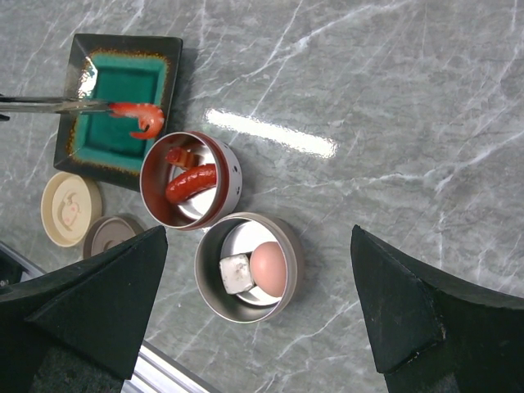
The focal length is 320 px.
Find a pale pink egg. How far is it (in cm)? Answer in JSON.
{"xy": [269, 268], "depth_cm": 32.8}
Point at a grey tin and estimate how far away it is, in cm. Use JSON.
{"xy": [205, 282], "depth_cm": 35.9}
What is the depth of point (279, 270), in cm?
32.5
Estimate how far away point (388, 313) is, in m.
0.101
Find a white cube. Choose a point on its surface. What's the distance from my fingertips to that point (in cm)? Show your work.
Where the fingertips would meet: pixel (256, 234), depth ≈ 14.9 cm
White cube: pixel (235, 273), depth ≈ 35.8 cm
Forward = object depth - fingertip depth = 35.8 - 14.9 = 20.9 cm
Right of the fingertips ≈ -3.1 cm
Down from the fingertips ≈ 6.9 cm
Straight-line distance = √(forward² + right² + down²) = √(20.9² + (-3.1)² + 6.9²) = 22.2 cm
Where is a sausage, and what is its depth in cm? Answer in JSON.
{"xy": [190, 182], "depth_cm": 38.3}
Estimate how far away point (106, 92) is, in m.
0.475
